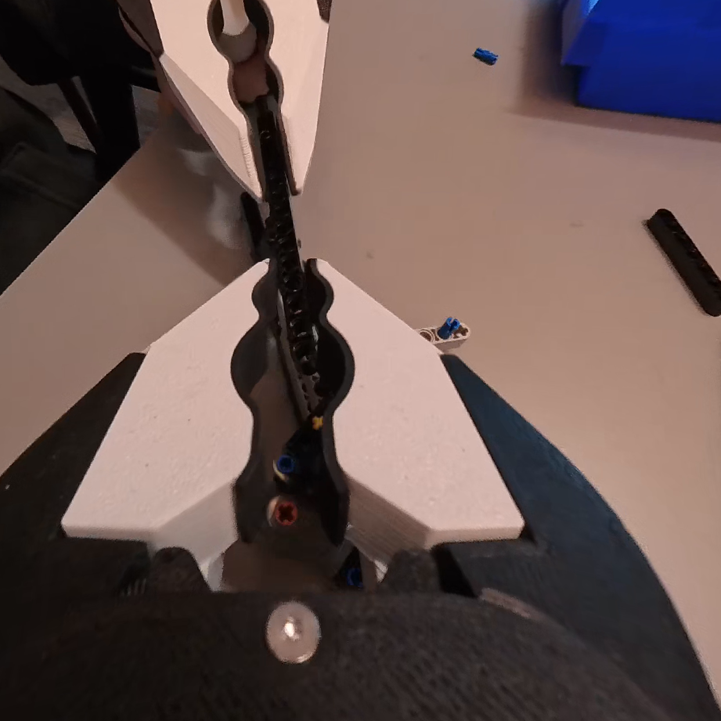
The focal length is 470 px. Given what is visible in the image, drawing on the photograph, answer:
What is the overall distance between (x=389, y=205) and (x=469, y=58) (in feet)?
0.472

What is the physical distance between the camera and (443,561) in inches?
2.64

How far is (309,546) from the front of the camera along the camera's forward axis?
0.170 meters

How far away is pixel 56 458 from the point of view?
0.225 feet

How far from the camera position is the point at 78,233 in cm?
21.9

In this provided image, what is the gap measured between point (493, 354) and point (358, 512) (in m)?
0.147

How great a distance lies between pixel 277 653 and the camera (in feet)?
0.172

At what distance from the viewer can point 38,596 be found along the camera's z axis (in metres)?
0.055

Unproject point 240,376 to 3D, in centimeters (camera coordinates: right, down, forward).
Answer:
(-2.5, 0.3, 9.3)

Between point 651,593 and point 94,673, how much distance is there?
0.210 ft

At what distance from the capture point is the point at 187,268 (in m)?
0.215

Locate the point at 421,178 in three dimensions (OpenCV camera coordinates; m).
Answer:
(0.031, -0.100, 0.250)

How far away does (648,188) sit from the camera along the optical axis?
0.256m

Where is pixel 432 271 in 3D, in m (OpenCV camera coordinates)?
(0.032, -0.044, 0.224)

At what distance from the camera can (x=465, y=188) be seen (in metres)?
0.248
